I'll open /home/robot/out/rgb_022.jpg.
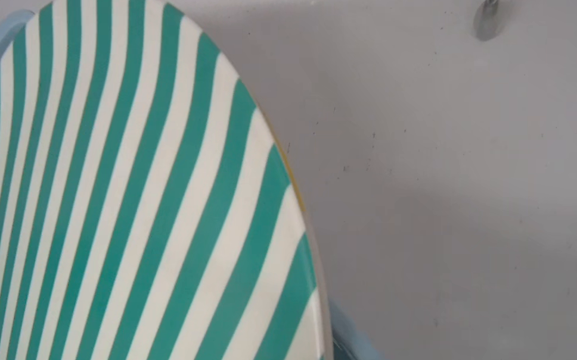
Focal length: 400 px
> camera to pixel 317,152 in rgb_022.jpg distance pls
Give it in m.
0.236
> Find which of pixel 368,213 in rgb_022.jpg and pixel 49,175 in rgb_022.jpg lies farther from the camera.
pixel 368,213 in rgb_022.jpg
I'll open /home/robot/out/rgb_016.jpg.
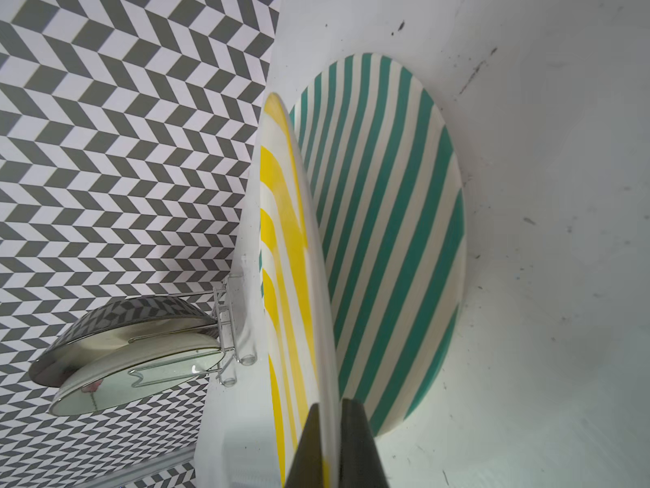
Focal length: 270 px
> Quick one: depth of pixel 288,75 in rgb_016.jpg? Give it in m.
0.269
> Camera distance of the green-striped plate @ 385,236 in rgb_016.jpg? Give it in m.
0.165
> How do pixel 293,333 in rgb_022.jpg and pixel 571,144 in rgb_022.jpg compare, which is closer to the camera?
pixel 293,333 in rgb_022.jpg
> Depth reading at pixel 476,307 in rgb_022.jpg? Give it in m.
0.187
